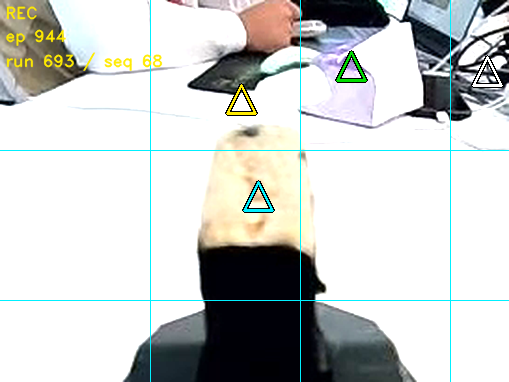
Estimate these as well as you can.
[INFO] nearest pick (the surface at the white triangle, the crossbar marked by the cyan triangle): the crossbar marked by the cyan triangle
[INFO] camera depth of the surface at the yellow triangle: 58.4 centimeters
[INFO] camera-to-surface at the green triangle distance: 57.5 centimeters
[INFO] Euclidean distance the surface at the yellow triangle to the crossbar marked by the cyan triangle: 52.2 centimeters
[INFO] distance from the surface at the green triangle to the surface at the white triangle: 33.6 centimeters
